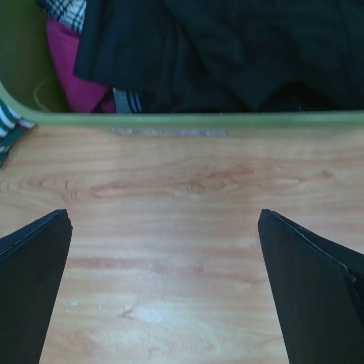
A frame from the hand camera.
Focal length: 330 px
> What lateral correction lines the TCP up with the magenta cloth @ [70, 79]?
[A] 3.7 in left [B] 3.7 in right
A
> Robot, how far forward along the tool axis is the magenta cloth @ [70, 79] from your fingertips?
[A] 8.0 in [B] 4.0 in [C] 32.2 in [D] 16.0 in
A
